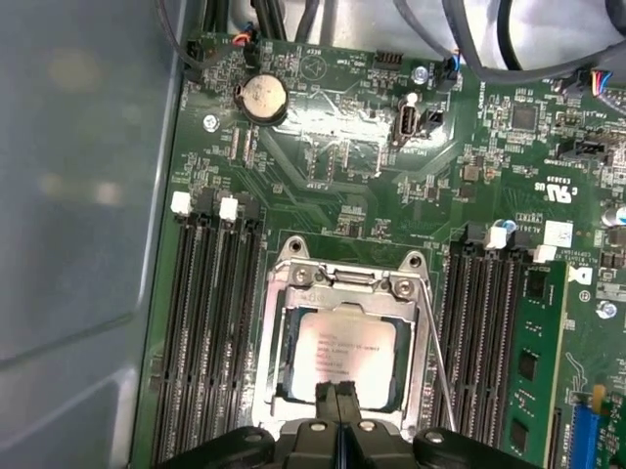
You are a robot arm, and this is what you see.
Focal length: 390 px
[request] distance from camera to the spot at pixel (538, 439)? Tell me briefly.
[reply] In camera coordinates, the spot at pixel (538, 439) has a depth of 15.0 centimeters.
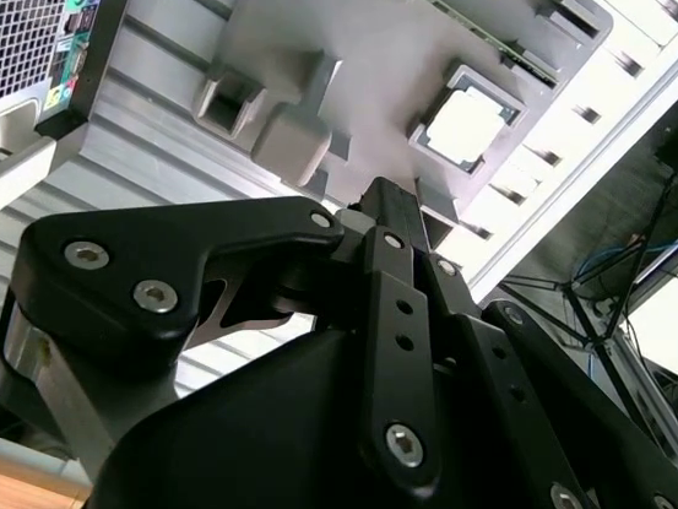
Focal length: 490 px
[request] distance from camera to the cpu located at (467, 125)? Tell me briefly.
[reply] In camera coordinates, the cpu located at (467, 125) has a depth of 32.9 centimeters.
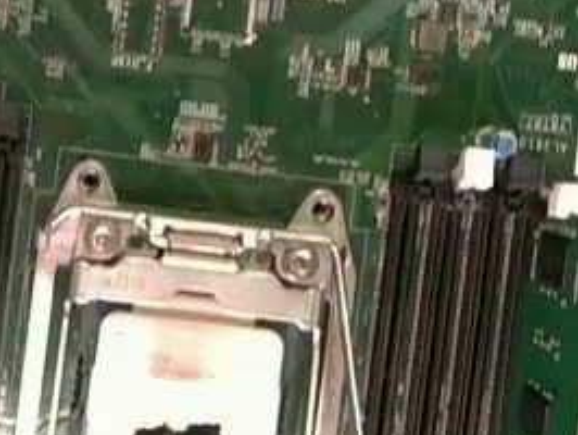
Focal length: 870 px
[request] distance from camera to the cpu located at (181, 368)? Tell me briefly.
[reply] In camera coordinates, the cpu located at (181, 368) has a depth of 20.1 centimeters.
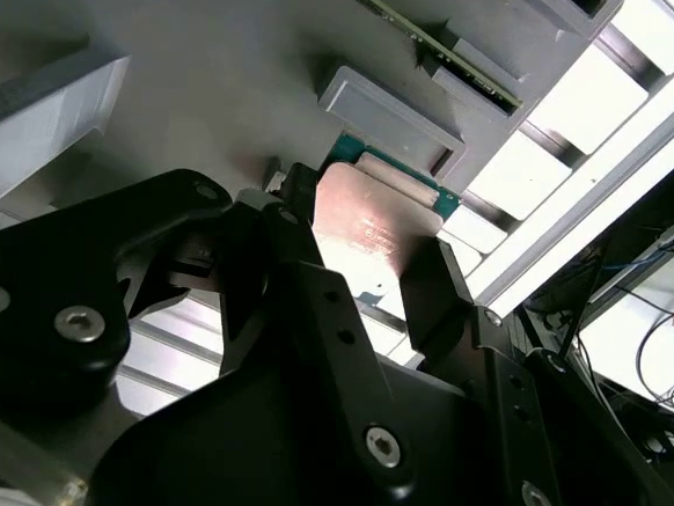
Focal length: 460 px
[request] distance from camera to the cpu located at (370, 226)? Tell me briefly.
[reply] In camera coordinates, the cpu located at (370, 226) has a depth of 14.4 centimeters.
